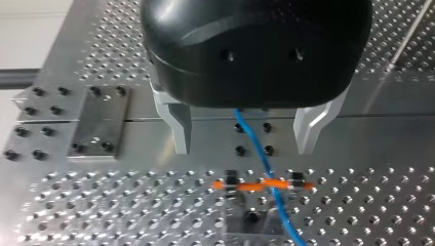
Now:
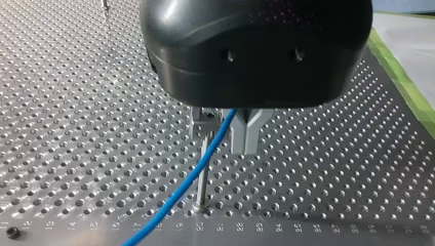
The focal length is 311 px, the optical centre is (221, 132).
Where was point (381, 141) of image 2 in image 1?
out of view
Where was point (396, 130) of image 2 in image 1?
out of view
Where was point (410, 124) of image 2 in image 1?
out of view
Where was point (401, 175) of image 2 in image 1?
out of view
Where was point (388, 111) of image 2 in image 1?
out of view
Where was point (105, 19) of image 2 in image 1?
out of view
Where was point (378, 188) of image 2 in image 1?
out of view
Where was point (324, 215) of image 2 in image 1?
out of view
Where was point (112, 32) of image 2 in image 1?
out of view
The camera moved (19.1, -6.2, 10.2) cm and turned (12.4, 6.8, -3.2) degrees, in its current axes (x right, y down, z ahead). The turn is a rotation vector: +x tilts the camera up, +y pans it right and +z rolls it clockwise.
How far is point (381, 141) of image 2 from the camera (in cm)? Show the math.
Same point in image 1: out of view, so can't triangulate
Estimated depth ≈ 43.2 cm
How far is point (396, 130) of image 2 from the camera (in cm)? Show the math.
Same point in image 1: out of view, so can't triangulate
Estimated depth ≈ 45.1 cm
